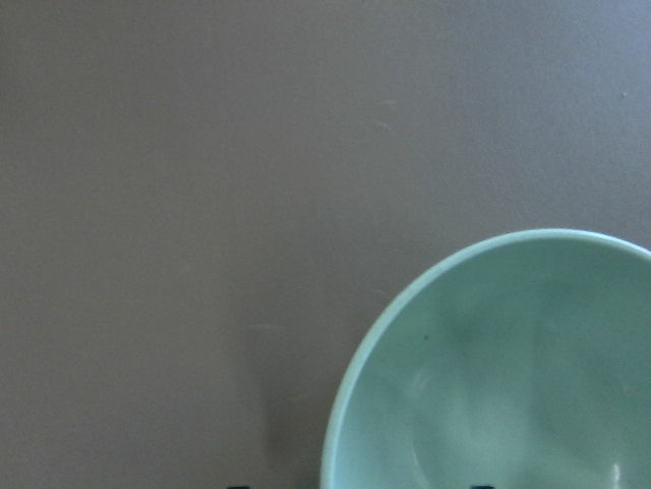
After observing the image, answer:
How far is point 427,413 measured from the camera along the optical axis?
0.573ft

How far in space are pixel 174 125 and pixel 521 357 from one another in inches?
6.22

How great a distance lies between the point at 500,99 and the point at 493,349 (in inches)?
4.06

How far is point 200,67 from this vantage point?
0.603ft

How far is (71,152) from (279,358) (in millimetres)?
107

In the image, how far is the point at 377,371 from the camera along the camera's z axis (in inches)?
6.38

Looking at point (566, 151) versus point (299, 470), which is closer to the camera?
point (299, 470)

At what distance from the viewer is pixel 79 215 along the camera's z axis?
17.1 centimetres

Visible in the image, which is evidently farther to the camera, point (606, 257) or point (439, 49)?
point (439, 49)

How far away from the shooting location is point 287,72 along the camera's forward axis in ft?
0.616

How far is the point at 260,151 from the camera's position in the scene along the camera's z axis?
18.2cm

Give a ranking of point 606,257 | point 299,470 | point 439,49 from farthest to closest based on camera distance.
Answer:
1. point 439,49
2. point 299,470
3. point 606,257

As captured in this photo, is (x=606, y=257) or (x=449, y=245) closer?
(x=606, y=257)

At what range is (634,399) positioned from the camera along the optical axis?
166 millimetres

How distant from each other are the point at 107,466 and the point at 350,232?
11.8 cm

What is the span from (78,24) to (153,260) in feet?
0.312

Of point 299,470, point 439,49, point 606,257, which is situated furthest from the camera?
point 439,49

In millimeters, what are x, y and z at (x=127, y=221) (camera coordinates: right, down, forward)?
(-72, -9, 173)

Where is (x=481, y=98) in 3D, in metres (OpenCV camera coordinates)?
(0.065, -0.062, 0.197)

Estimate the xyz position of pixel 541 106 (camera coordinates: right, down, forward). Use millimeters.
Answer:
(91, -60, 200)

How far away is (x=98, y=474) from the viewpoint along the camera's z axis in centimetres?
16.0

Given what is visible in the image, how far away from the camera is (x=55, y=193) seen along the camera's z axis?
0.560ft

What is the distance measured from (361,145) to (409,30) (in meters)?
0.055
